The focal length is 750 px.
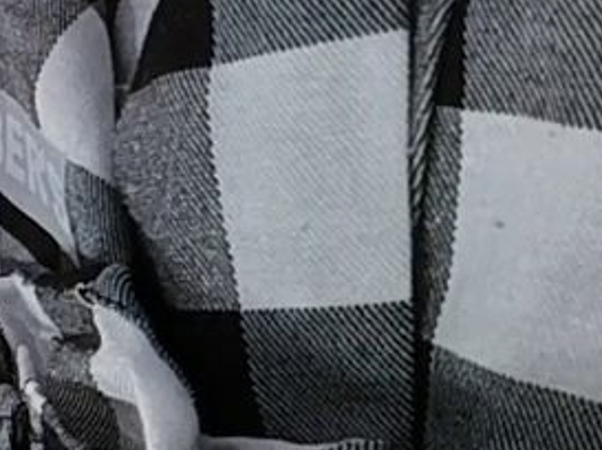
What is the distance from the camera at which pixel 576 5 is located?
0.08 meters

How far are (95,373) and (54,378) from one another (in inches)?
0.63

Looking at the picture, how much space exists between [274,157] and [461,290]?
0.110ft

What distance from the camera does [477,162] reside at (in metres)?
0.10

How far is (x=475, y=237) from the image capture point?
0.10 m

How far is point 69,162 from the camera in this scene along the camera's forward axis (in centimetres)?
14.6

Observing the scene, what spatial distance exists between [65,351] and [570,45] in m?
0.11

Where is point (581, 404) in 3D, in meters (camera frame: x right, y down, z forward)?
(0.035, 0.023, 0.088)

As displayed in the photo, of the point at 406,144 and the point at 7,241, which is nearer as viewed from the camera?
the point at 406,144

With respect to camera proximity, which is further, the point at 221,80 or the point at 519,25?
the point at 221,80

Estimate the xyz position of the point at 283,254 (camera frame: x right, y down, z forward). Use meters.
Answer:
(-0.003, 0.004, 0.112)

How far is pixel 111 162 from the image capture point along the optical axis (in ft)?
0.47

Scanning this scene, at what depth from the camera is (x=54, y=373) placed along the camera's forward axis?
0.468ft

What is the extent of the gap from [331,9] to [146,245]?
0.05 meters

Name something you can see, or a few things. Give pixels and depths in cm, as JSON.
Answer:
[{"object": "check cloth", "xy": [318, 140], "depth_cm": 10.8}]

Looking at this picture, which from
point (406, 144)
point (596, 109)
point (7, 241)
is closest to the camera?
point (596, 109)

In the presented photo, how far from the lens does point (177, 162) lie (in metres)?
0.12

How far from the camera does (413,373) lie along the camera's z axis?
107 millimetres
